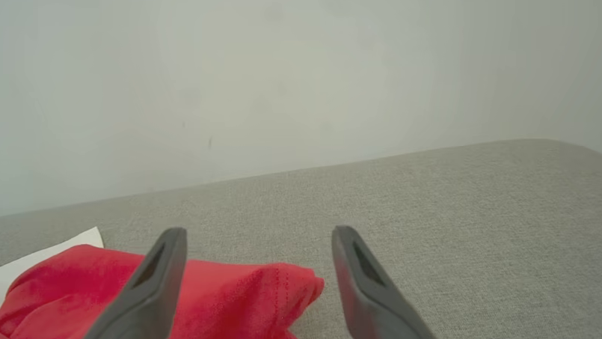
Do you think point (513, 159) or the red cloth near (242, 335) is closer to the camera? the red cloth near (242, 335)
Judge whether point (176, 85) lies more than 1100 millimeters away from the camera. nope
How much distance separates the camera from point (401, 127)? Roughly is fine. approx. 56 centimeters
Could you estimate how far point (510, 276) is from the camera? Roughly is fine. approx. 23 centimeters
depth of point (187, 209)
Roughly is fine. approx. 36 centimeters
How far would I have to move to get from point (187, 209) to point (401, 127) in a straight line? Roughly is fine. approx. 34 centimeters
